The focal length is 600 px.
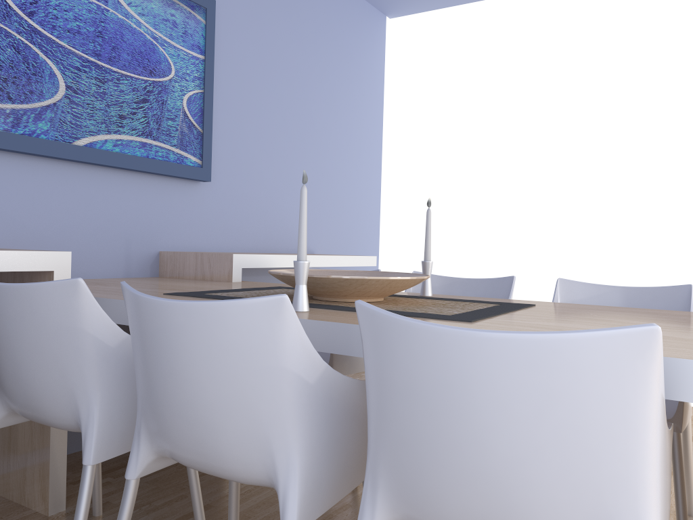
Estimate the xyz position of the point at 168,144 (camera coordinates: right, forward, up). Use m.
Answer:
(-0.82, 2.76, 0.53)

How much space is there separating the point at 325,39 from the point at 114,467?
2879 millimetres

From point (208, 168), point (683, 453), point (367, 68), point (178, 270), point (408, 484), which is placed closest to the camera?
point (408, 484)

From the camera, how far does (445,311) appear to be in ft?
5.15

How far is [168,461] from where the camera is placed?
1.35 meters

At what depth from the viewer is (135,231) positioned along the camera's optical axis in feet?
8.89

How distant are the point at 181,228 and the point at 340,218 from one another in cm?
147

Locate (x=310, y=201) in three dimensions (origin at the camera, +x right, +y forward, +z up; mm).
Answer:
(-234, 3871, 378)

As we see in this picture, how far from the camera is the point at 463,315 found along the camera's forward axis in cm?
145

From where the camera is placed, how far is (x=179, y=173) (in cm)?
283

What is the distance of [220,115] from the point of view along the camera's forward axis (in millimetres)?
3144

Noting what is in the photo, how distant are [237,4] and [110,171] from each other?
126 centimetres

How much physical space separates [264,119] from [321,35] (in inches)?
33.8

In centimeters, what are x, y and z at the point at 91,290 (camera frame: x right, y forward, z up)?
(-81, 191, -10)

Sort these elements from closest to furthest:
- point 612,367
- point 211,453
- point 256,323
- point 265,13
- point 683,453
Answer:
point 612,367
point 256,323
point 211,453
point 683,453
point 265,13

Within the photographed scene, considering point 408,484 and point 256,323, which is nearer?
point 408,484

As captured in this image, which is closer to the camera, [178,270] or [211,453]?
[211,453]

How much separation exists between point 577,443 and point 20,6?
233 centimetres

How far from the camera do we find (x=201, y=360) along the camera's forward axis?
1092 millimetres

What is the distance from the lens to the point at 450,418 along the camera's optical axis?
2.77 ft

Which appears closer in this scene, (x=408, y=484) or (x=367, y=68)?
(x=408, y=484)

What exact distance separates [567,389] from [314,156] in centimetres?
327

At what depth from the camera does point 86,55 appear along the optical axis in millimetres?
2391
